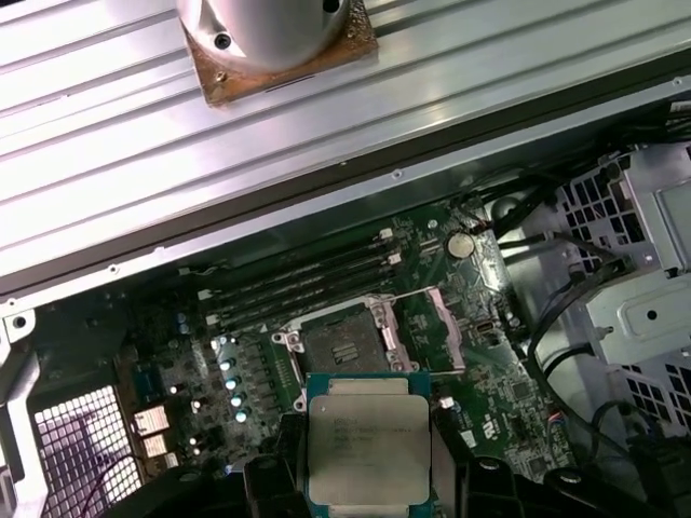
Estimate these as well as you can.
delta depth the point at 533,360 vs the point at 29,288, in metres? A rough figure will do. 0.13 m
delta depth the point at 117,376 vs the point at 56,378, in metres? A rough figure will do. 0.08 m
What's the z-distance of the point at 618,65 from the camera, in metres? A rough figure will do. 0.36 m
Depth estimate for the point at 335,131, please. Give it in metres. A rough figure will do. 0.37 m
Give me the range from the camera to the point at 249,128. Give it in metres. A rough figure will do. 0.37 m
